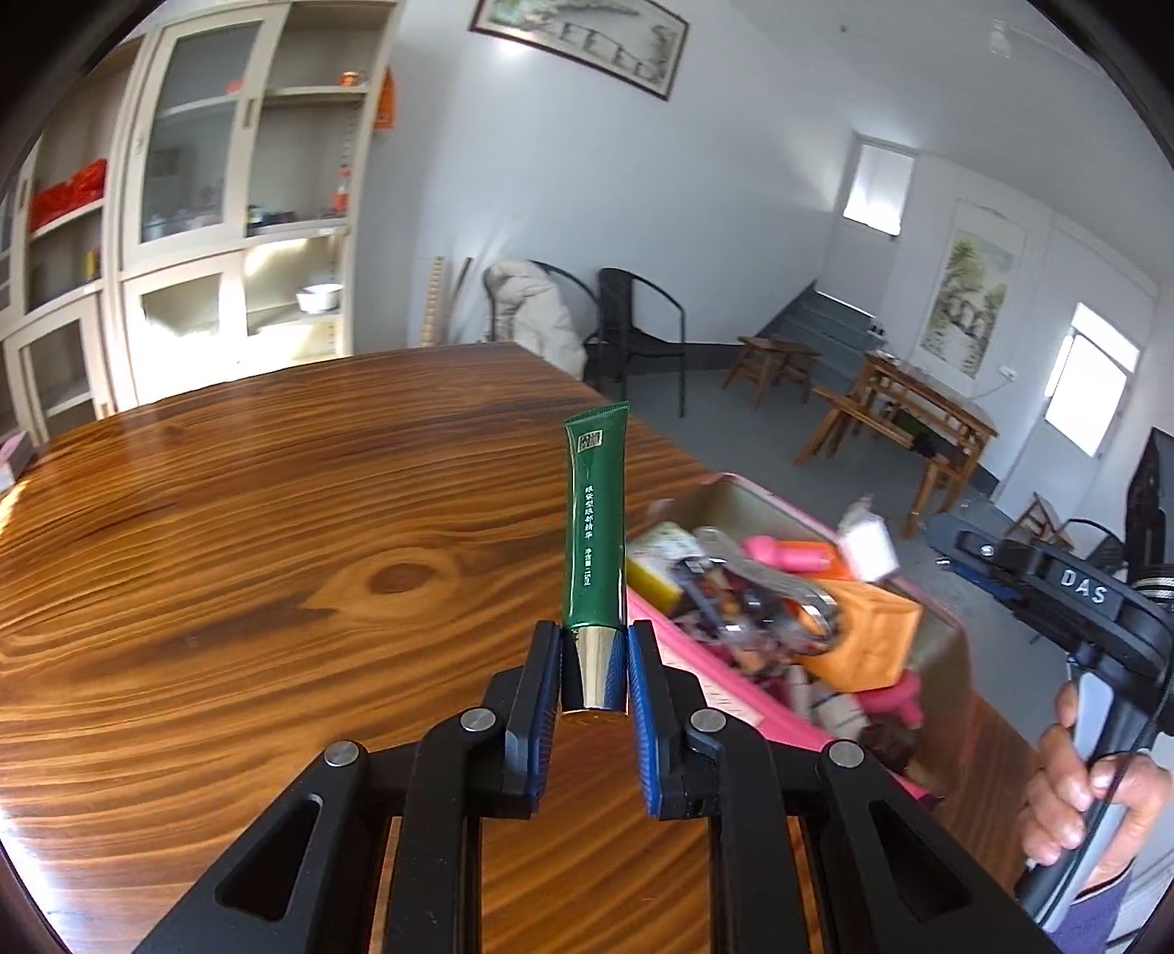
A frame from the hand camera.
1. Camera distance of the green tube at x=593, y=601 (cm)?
12.2 cm
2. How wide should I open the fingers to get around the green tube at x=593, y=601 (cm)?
1.7 cm
